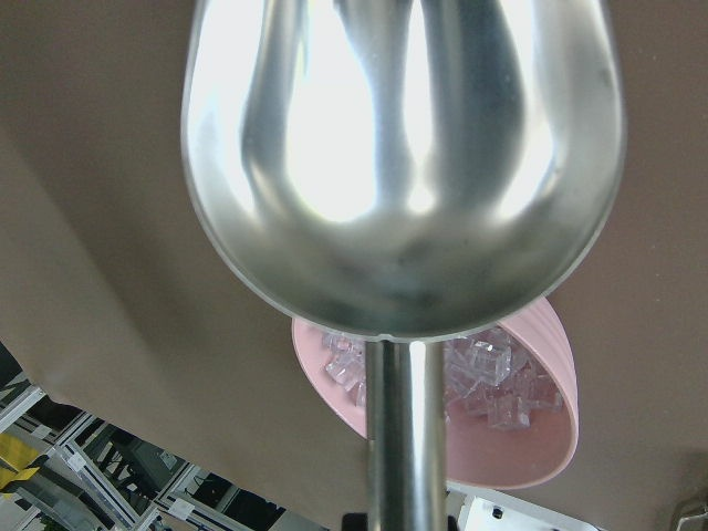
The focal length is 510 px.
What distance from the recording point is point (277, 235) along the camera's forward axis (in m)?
0.128

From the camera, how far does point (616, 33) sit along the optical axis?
9.73 inches

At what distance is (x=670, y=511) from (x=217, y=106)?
1.637 ft

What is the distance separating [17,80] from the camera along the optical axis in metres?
0.518

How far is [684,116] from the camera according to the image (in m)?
0.254

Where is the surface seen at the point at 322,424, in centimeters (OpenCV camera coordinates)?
(-4.2, 20.5, 65.3)

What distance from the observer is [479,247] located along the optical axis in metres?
0.125

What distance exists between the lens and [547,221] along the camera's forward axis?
128mm

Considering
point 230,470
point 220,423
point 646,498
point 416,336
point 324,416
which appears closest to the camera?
point 416,336

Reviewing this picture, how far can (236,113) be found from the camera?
0.433ft

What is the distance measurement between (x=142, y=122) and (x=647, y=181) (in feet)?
1.327

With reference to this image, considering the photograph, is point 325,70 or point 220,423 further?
point 220,423

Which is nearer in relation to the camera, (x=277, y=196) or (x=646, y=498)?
(x=277, y=196)

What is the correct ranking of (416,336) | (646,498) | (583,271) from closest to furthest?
1. (416,336)
2. (583,271)
3. (646,498)

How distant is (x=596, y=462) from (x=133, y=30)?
52.3cm

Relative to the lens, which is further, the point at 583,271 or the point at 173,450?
the point at 173,450

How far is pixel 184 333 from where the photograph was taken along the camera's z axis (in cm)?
68.7

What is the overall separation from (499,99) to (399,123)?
2.7cm

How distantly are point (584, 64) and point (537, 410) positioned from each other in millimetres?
274

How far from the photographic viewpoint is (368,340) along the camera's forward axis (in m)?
0.104

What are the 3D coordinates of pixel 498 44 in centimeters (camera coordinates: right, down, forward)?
(3.7, -5.7, 13.2)

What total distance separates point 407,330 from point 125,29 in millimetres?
398

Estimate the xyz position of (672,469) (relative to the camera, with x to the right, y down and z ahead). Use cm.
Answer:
(25.1, 16.3, 40.3)
